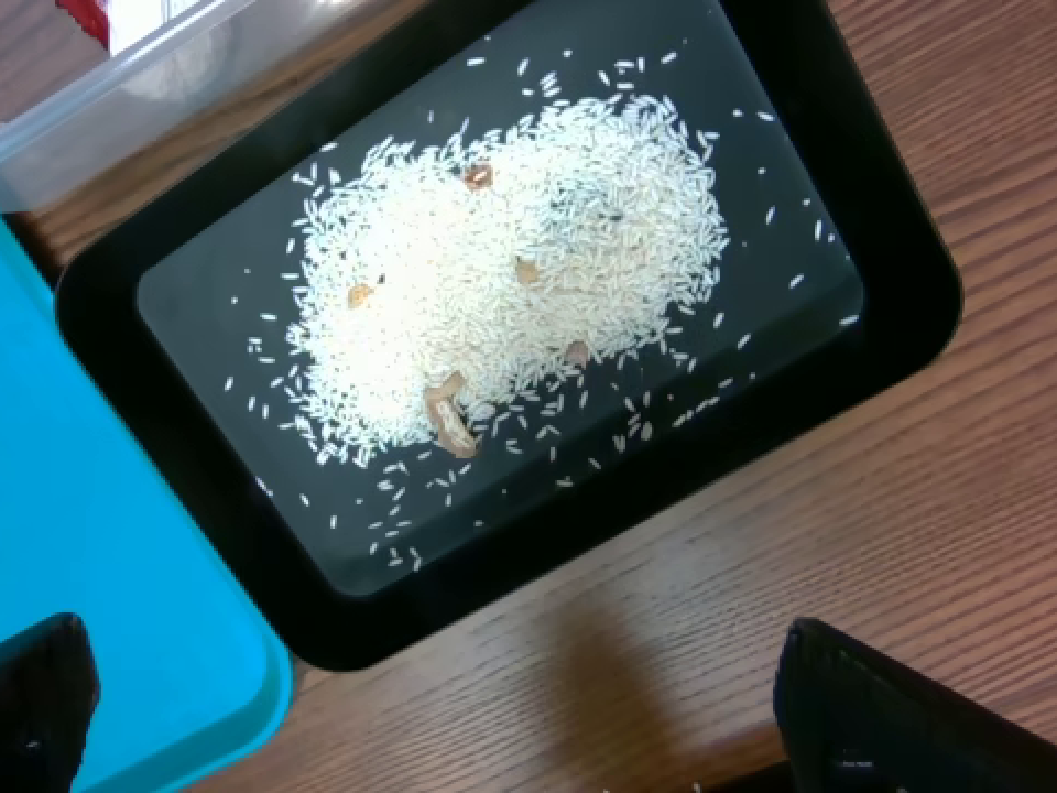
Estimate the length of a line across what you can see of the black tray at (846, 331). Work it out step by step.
Actual span ≈ 27.8 cm
Edges: (160, 465), (862, 84)
Apparent span = sqrt((862 - 160)^2 + (465 - 84)^2) = 799 px
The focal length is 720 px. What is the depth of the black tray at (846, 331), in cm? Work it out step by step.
Distance = focal length * actual span / apparent span = 720 * 27.8 / 799 = 25.1 cm
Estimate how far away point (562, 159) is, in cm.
26.8
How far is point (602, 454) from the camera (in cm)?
29.5
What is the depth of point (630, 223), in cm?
27.2
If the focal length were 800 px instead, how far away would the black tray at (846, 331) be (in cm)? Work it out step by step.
Distance = focal length * actual span / apparent span = 800 * 27.8 / 799 = 27.8 cm
